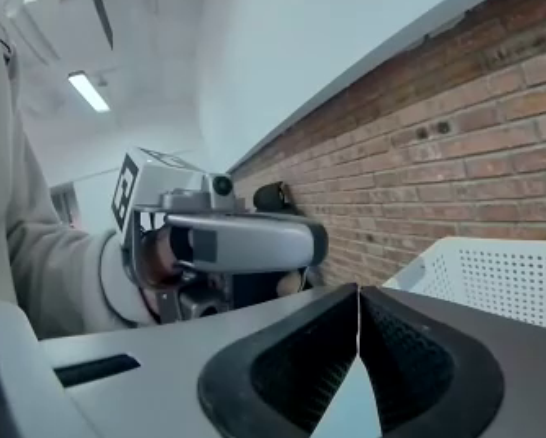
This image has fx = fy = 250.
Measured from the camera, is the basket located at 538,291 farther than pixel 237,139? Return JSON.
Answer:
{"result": false}
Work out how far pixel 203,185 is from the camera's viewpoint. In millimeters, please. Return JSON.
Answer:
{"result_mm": 221}
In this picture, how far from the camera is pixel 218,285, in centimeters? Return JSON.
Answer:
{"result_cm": 21.6}
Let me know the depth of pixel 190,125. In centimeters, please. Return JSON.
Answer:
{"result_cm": 433.5}
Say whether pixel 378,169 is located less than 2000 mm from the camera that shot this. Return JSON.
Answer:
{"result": true}
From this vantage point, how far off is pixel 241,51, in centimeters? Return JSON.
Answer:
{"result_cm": 129.8}
